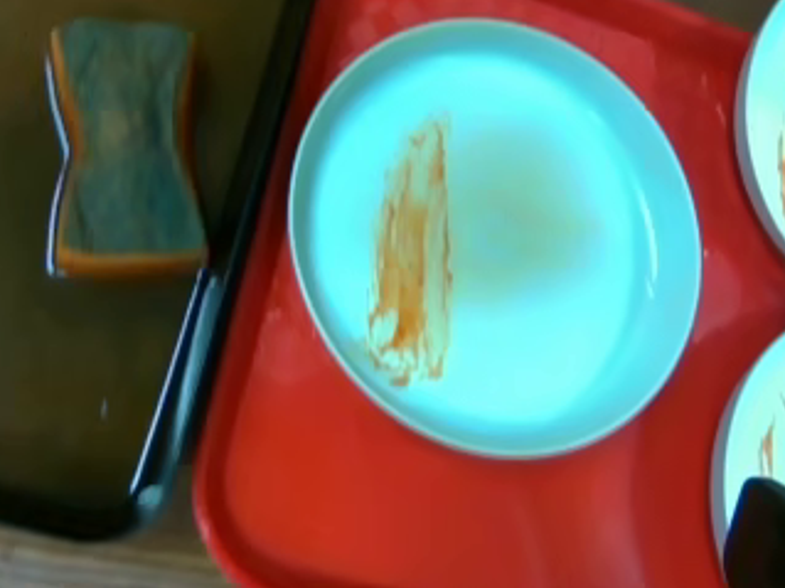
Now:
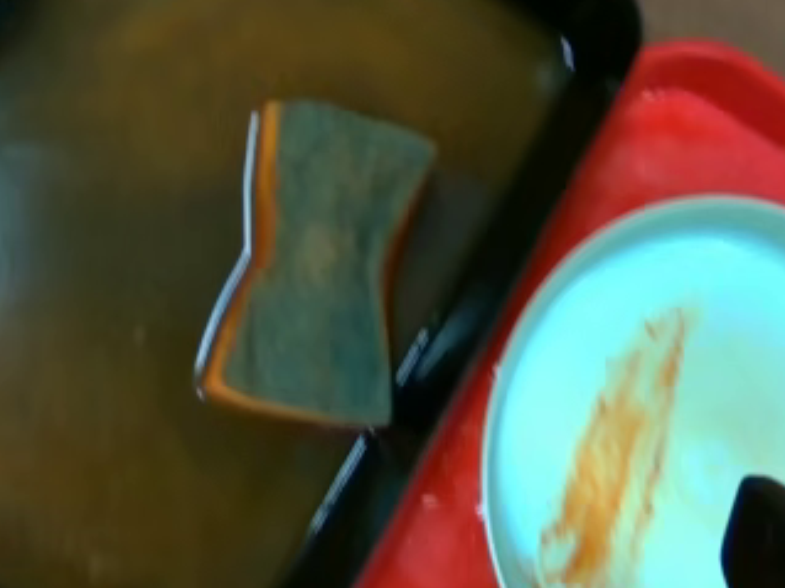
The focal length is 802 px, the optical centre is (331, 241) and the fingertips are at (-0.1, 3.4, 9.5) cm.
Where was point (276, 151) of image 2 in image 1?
[63, 64]
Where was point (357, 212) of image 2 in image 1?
[139, 93]
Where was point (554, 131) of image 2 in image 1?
[290, 2]
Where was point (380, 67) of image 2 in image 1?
out of view
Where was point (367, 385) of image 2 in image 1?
[181, 220]
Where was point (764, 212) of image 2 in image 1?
[481, 28]
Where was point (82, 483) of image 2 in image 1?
out of view
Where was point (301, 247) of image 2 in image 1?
[100, 128]
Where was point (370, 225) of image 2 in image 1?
[154, 102]
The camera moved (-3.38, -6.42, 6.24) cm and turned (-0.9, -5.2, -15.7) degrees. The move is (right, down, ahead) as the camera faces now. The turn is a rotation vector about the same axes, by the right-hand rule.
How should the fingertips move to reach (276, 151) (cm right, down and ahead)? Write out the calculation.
Match in image 1: (63, 64)
Lens distortion: small
Corrected for the turn = (63, 64) rotated by (0.9, 5.2, 15.7) degrees = (198, 0)
Disparity in y = 0 - 151 = -151 px
Pixels from centre = 0 - 241 = -241 px
Depth = (focal length * move down - pixels from centre * move ahead) / disparity = (802 * (-6.42) - (-241) * 6.24) / (-151) = (-5148.84 - (-1503.84)) / (-151) = -3645 / (-151) = 24.1 cm
Right of the camera = (x - centre x) * depth / focal length = (276 - 331) * 24.1 / 802 = -1.7 cm
Down from the camera = (y - centre y) * depth / focal length = (151 - 241) * 24.1 / 802 = -2.7 cm
Offset = (right, down, depth) - fingertips = (-1.7, -2.7, 24.1) - (-0.1, 3.4, 9.5) = (-1.6, -6.1, 14.6) cm
Between the fingers? no
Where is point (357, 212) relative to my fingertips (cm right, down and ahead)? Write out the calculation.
Match in image 1: (139, 93)
Lens distortion: small
Corrected for the turn = (139, 93) rotated by (0.9, 5.2, 15.7) degrees = (261, 46)
Disparity in y = 46 - 212 = -166 px
Pixels from centre = 46 - 241 = -195 px
Depth = (focal length * move down - pixels from centre * move ahead) / disparity = (802 * (-6.42) - (-195) * 6.24) / (-166) = (-5148.84 - (-1216.8)) / (-166) = -3932.04 / (-166) = 23.7 cm
Right of the camera = (x - centre x) * depth / focal length = (357 - 331) * 23.7 / 802 = 0.8 cm
Down from the camera = (y - centre y) * depth / focal length = (212 - 241) * 23.7 / 802 = -0.9 cm
Offset = (right, down, depth) - fingertips = (0.8, -0.9, 23.7) - (-0.1, 3.4, 9.5) = (0.9, -4.3, 14.2) cm
Between the fingers? no
